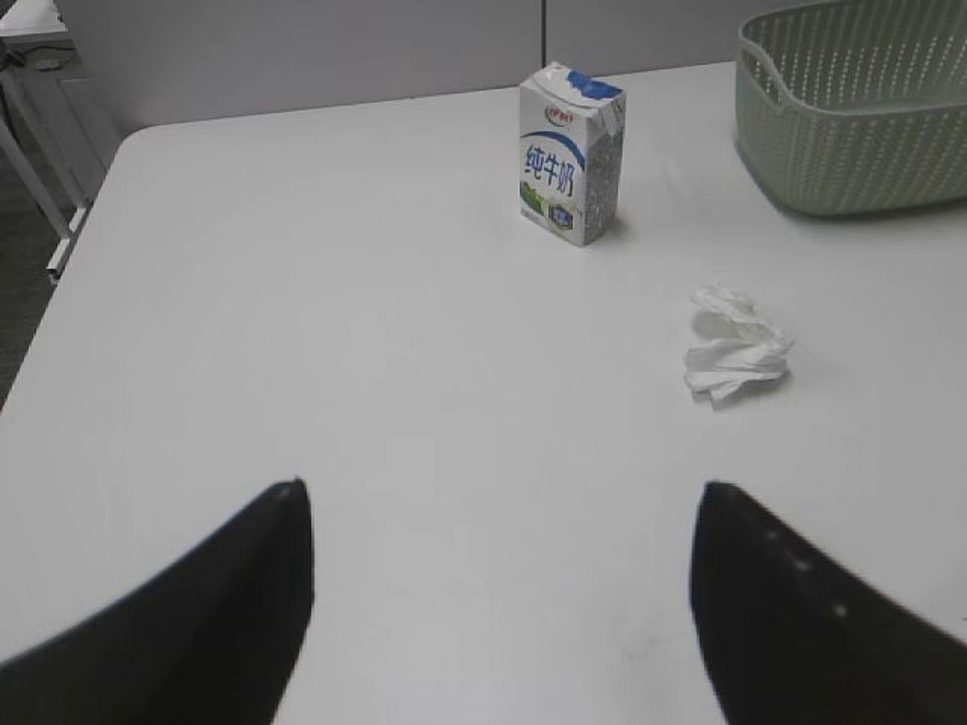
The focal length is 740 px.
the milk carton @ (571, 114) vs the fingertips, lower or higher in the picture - higher
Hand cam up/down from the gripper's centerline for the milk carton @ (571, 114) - up
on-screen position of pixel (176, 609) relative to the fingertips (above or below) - below
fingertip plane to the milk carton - 37 centimetres
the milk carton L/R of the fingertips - right
